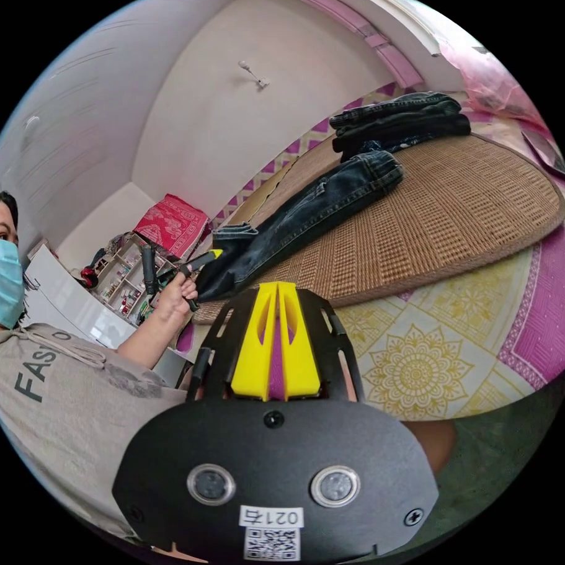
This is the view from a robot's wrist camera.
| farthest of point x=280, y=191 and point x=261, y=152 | point x=261, y=152 |
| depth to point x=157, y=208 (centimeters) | 345 |
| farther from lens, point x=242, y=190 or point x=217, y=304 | point x=242, y=190 |
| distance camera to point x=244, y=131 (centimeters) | 226 |
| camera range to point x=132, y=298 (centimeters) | 323 |
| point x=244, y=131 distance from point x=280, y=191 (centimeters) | 208 |
